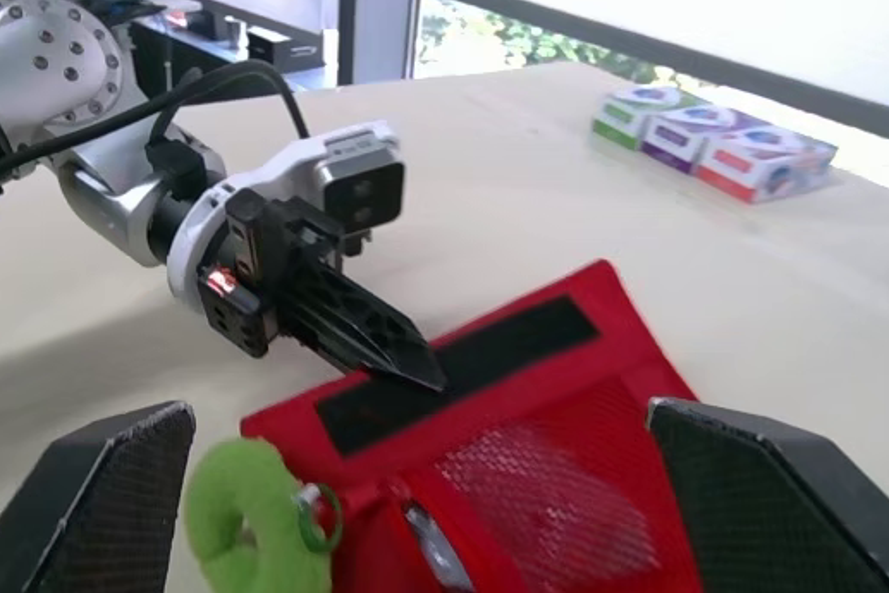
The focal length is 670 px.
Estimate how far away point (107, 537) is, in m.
0.070
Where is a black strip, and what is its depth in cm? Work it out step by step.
Location: (367, 413)
Edges: (446, 346), (468, 396)
Size in the image = sqrt((468 - 446)^2 + (396 - 346)^2) = 55 px
Real size ≈ 2.3 cm
Distance from the camera = focal length * real size / size in the image = 670 * 2.3 / 55 = 28.0 cm
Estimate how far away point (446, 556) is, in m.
0.227
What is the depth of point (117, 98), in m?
0.302
